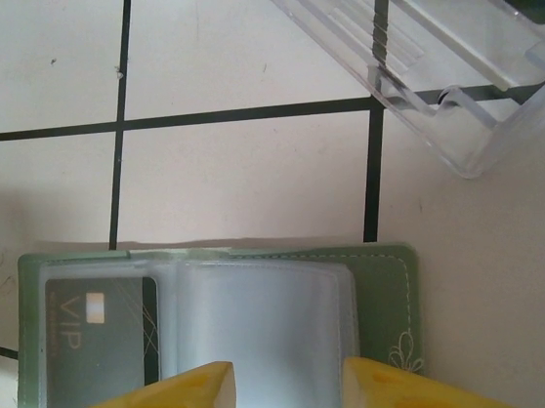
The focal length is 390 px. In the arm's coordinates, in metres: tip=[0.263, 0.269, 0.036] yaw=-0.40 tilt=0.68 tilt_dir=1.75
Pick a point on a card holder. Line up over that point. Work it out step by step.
Card holder: at (387, 304)
Where the gripper would land: (315, 362)
Offset right in the picture ≈ 0.020 m
Offset up in the picture ≈ 0.017 m
Picture right, in the arm's axes = (cos(yaw), sin(yaw)) = (cos(-0.40), sin(-0.40)) = (0.921, -0.389)
Picture up, in the arm's axes = (-sin(yaw), cos(yaw)) = (0.389, 0.921)
Move = offset right × picture right + offset up × picture up = 0.020 × (0.921, -0.389) + 0.017 × (0.389, 0.921) = (0.025, 0.008) m
Target = tip + move = (0.263, 0.269) + (0.025, 0.008) = (0.288, 0.277) m
Distance to move = √(0.025² + 0.008²) = 0.026 m
Already lined up (within 0.02 m)? 0.026 ≥ 0.02, so no
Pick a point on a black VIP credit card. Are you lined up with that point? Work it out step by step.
Black VIP credit card: at (99, 337)
Where the gripper would land: (315, 362)
Offset right in the picture ≈ -0.083 m
Offset up in the picture ≈ 0.004 m
Picture right, in the arm's axes = (cos(yaw), sin(yaw)) = (cos(-0.40), sin(-0.40)) = (0.921, -0.389)
Picture up, in the arm's axes = (-sin(yaw), cos(yaw)) = (0.389, 0.921)
Move = offset right × picture right + offset up × picture up = -0.083 × (0.921, -0.389) + 0.004 × (0.389, 0.921) = (-0.075, 0.036) m
Target = tip + move = (0.263, 0.269) + (-0.075, 0.036) = (0.188, 0.305) m
Distance to move = √((-0.075)² + 0.036²) = 0.083 m
Lined up (within 0.02 m)? 0.083 ≥ 0.02, so no
